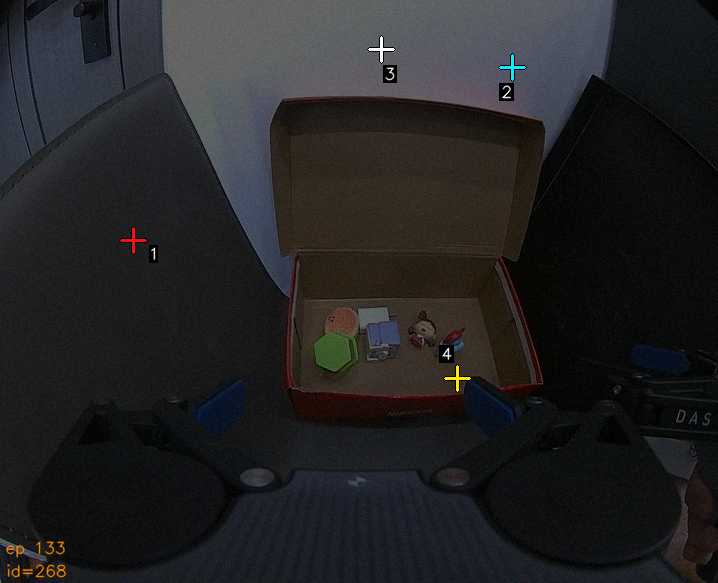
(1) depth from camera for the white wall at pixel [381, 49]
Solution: 277 millimetres
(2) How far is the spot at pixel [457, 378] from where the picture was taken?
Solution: 463 millimetres
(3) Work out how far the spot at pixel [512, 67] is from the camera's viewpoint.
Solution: 280 millimetres
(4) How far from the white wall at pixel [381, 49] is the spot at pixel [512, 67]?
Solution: 154 millimetres
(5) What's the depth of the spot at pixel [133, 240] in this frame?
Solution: 196 millimetres
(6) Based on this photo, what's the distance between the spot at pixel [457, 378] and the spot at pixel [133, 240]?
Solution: 434 millimetres
